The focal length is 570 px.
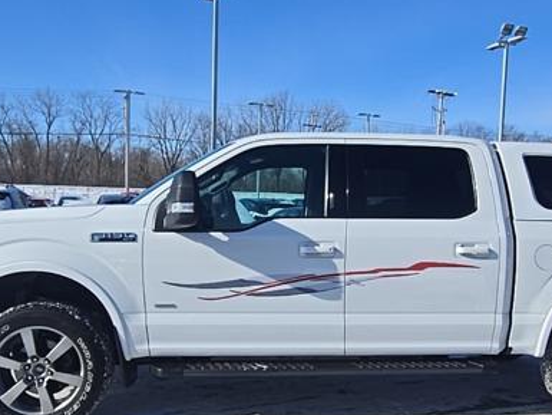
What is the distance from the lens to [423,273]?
3916 mm

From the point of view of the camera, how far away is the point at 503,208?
13.2 feet

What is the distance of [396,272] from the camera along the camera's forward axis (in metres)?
3.91

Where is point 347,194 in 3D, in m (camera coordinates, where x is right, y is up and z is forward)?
(0.51, 0.09, 4.05)

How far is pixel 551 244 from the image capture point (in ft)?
13.0

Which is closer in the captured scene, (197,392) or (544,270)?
(544,270)

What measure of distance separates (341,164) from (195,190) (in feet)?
3.52

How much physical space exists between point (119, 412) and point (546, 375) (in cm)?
324

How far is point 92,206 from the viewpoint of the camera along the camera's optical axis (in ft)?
13.7

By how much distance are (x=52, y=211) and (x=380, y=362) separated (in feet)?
8.40

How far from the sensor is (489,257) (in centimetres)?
392

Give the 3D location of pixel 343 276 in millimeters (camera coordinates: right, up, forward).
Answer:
(470, -479, 3919)

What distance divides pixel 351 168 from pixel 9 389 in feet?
9.24

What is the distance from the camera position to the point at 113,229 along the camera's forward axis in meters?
3.97

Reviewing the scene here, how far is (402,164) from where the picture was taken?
413 cm

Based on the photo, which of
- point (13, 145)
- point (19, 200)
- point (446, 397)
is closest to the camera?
point (446, 397)

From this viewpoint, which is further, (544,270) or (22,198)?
(22,198)

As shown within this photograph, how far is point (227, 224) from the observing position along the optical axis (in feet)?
13.1

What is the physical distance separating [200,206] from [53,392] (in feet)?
5.55

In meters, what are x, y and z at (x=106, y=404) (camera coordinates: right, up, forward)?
(-1.33, -1.55, 4.54)

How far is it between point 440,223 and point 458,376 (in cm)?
198

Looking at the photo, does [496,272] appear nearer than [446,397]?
Yes

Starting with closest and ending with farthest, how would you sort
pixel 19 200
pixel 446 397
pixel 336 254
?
pixel 336 254
pixel 446 397
pixel 19 200
